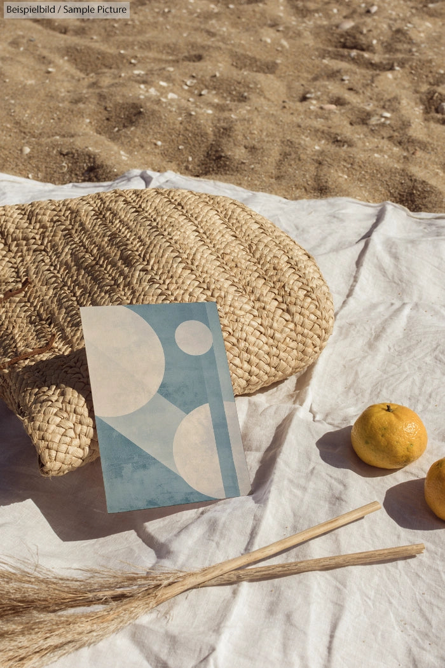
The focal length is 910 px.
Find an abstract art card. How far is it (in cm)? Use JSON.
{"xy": [164, 404], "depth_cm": 86.2}
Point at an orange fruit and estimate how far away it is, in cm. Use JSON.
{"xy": [388, 436], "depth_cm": 86.9}
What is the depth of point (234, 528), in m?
0.846
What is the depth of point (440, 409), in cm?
97.2
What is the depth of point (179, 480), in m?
0.835
